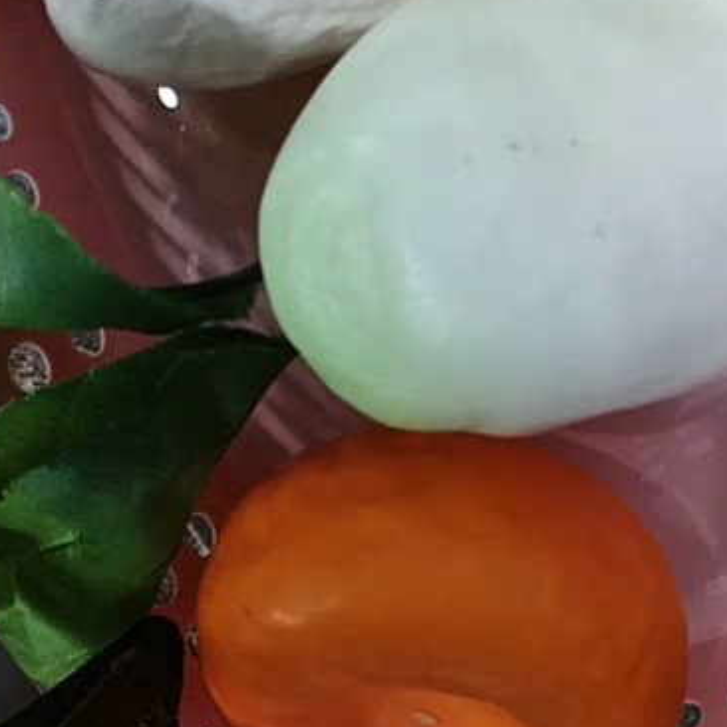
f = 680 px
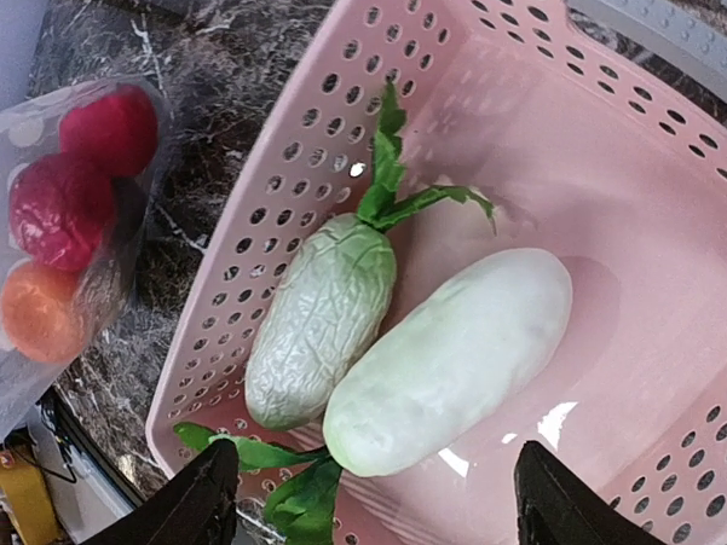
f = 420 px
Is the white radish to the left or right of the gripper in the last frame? right
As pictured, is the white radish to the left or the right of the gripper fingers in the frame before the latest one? right
